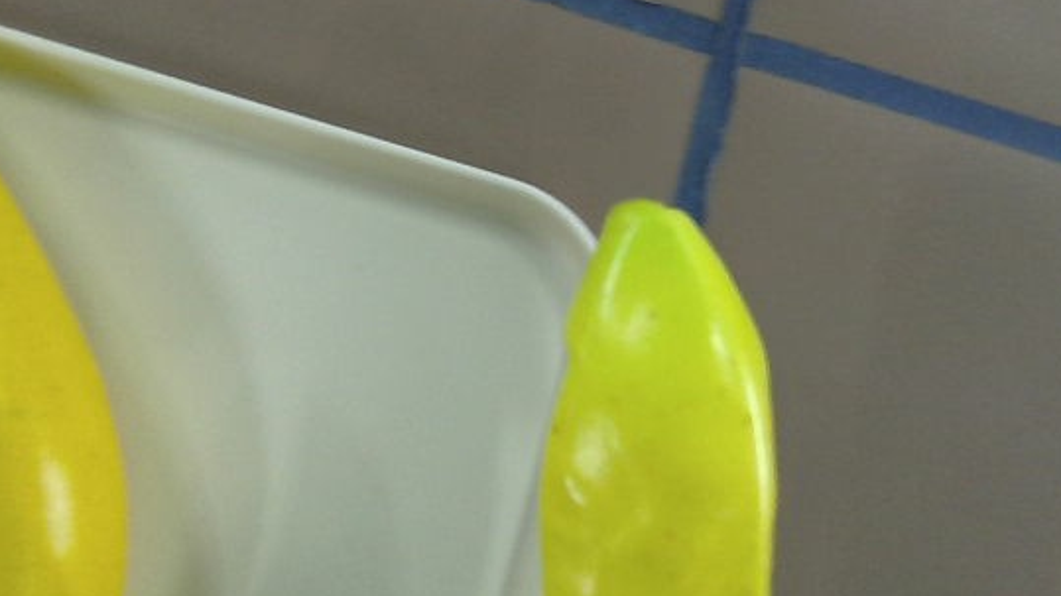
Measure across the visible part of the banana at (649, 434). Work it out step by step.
Physical size ≈ 3.6 cm
Endpoints: (550, 434), (772, 434)
Size in pixels = 772 - 550 = 222 px
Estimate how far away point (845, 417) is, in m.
0.238
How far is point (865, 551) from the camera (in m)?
0.234
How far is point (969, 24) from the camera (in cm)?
25.4
